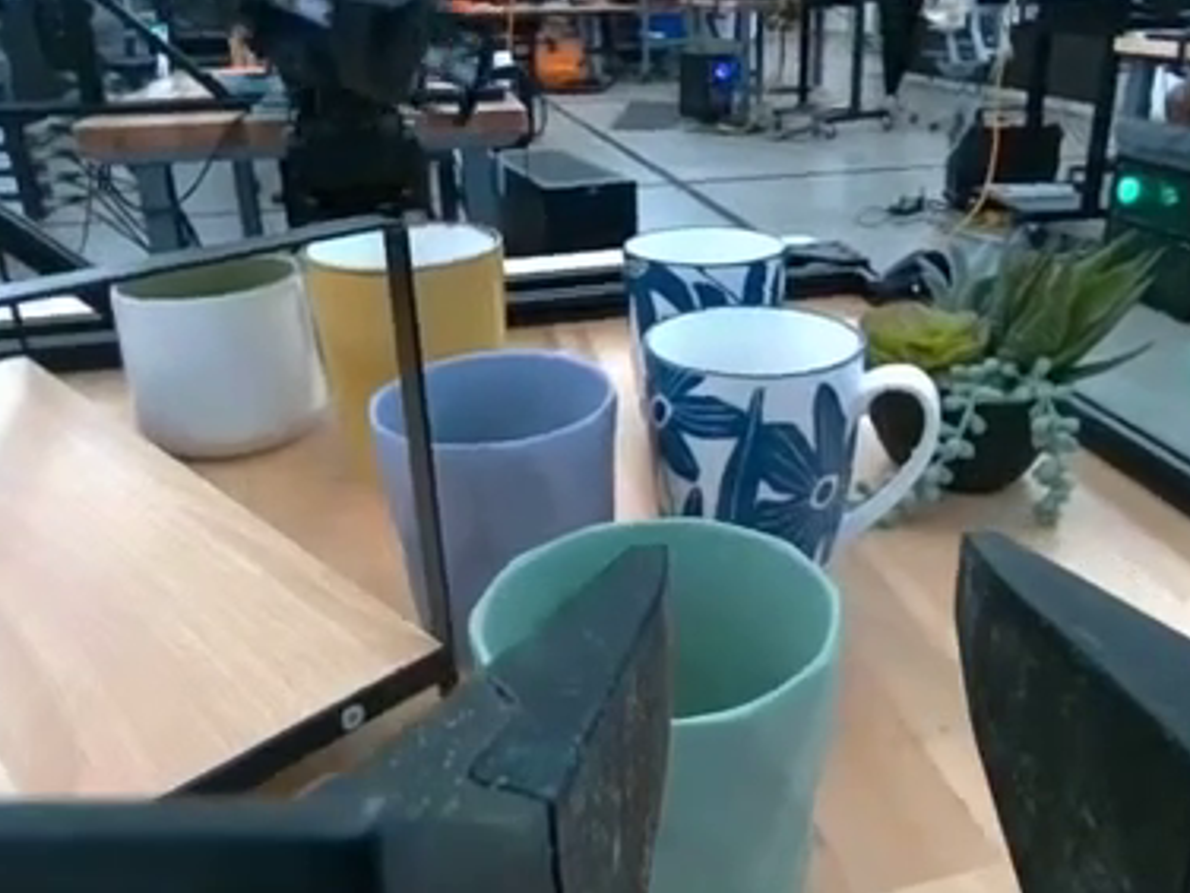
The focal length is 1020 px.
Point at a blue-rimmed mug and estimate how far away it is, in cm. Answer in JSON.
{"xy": [694, 270], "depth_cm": 49.9}
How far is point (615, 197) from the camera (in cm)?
242.8
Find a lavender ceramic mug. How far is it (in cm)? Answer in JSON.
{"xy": [520, 410], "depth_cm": 40.3}
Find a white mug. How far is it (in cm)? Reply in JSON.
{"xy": [210, 321], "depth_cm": 50.7}
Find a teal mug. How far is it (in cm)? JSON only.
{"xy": [751, 603], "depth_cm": 27.5}
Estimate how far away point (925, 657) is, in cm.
38.3
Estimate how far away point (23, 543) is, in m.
0.37
